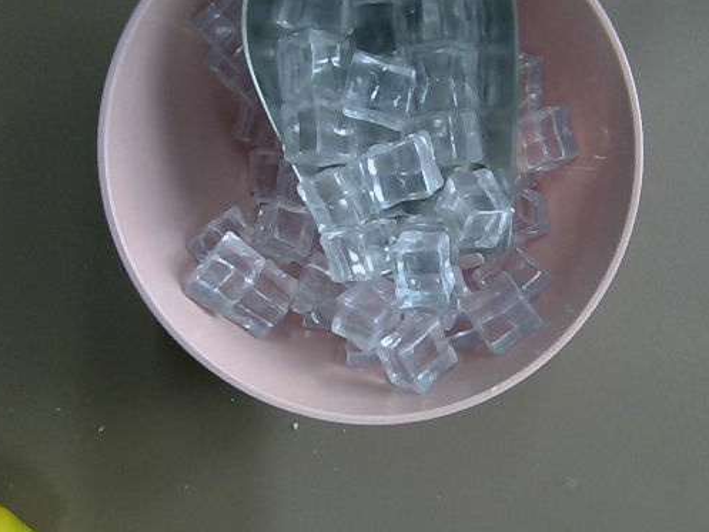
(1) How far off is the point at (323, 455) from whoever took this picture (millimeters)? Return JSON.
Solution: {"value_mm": 347}
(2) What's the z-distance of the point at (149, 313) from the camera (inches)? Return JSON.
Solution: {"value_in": 13.5}
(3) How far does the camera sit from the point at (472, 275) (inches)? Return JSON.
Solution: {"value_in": 10.9}
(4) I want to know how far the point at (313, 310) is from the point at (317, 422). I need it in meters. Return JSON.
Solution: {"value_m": 0.084}
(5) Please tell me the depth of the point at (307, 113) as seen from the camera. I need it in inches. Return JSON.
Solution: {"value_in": 9.9}
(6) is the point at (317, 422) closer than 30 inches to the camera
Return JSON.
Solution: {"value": true}
